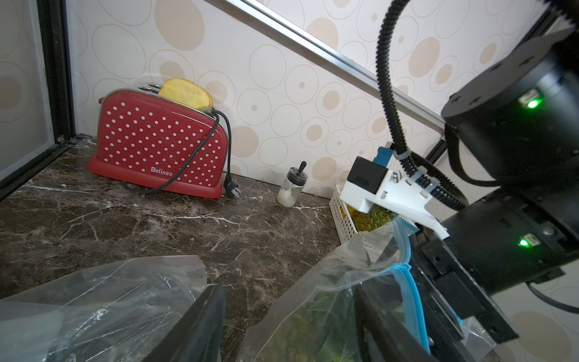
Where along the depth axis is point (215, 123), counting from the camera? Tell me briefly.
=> Point (215, 123) appears at a camera distance of 453 millimetres.
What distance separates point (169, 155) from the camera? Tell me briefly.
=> The estimated depth of point (169, 155) from the camera is 446 millimetres.
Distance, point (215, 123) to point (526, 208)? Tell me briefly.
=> The actual distance between point (215, 123) and point (526, 208) is close to 472 millimetres.
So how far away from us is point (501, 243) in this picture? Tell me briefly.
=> Relative to the camera, point (501, 243) sits at a depth of 137 millimetres.
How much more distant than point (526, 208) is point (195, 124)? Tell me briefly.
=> In this image, point (195, 124) is behind point (526, 208) by roughly 301 millimetres.
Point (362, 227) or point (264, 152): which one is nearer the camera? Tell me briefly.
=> Comparing point (362, 227) and point (264, 152), the smaller distance from the camera belongs to point (362, 227).
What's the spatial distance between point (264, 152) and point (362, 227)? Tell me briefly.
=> Going straight from point (264, 152) to point (362, 227) covers 396 millimetres.
